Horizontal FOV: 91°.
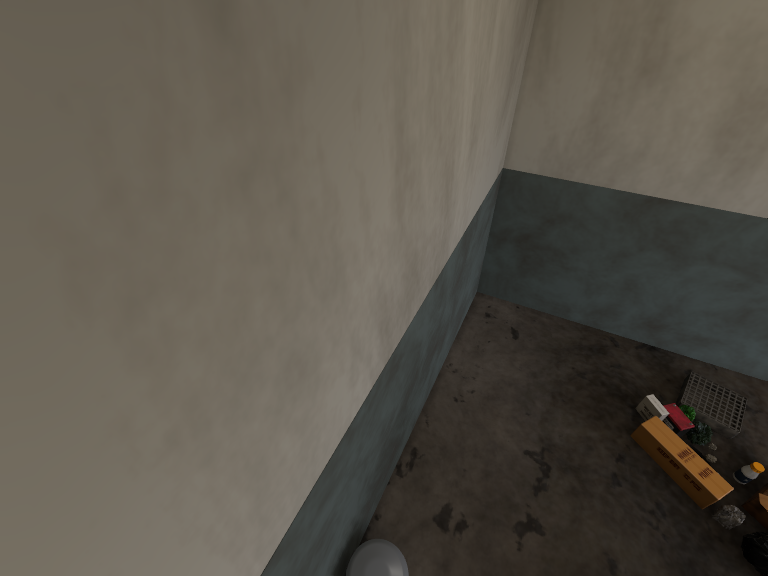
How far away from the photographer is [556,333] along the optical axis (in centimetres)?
282.5

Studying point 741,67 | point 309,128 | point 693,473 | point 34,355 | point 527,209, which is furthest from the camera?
point 527,209

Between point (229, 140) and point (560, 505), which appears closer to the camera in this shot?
point (229, 140)

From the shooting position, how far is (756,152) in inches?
71.18

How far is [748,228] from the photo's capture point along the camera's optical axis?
6.605ft

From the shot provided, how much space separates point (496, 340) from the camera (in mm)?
2787

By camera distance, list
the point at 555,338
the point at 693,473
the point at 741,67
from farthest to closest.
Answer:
the point at 555,338, the point at 693,473, the point at 741,67

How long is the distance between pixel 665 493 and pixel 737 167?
68.00 inches

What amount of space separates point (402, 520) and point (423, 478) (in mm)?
240

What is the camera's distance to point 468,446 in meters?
2.22

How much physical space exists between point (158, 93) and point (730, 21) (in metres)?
2.28

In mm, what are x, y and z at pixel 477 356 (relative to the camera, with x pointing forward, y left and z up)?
(2685, -667, -489)

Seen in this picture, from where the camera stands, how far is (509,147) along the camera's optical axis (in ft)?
7.59

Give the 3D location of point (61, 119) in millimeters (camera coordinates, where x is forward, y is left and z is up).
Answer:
(293, 251, 131)

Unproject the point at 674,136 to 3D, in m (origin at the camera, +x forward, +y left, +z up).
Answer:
(1.912, -1.476, 0.770)

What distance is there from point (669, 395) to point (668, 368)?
23.2 centimetres

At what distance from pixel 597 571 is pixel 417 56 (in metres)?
2.28

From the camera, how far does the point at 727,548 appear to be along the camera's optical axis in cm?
183.5

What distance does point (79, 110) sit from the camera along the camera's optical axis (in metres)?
0.30

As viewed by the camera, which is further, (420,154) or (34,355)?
(420,154)

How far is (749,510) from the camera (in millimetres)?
1935

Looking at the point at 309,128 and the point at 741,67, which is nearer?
the point at 309,128

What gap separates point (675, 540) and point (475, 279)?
71.07 inches
